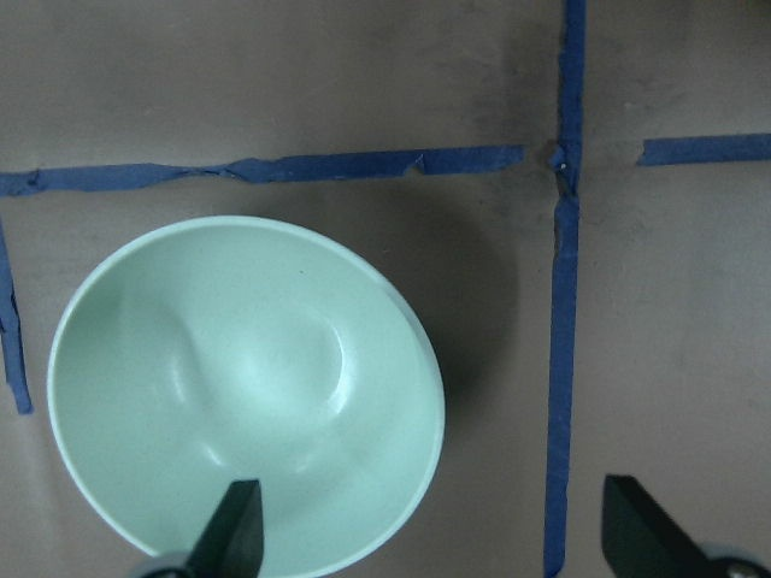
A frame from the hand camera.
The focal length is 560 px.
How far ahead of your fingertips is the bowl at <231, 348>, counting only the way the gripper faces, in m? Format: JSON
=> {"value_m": 0.08}
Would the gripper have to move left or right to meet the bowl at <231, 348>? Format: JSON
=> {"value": "left"}
